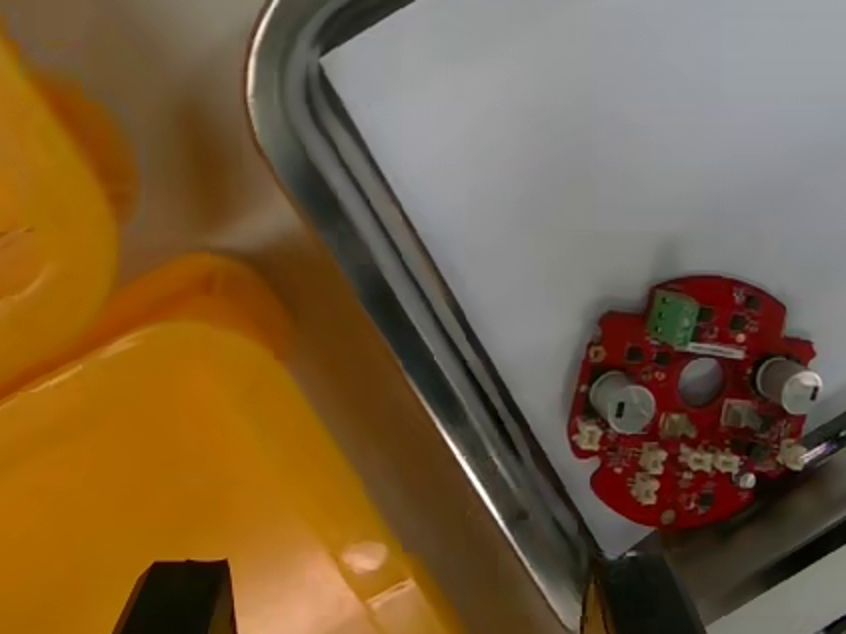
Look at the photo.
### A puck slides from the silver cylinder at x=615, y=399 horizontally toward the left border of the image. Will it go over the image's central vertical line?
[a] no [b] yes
[b]

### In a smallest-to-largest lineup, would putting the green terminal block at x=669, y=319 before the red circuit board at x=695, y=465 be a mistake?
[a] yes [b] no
[b]

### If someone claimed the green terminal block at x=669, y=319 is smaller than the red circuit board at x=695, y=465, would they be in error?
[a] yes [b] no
[b]

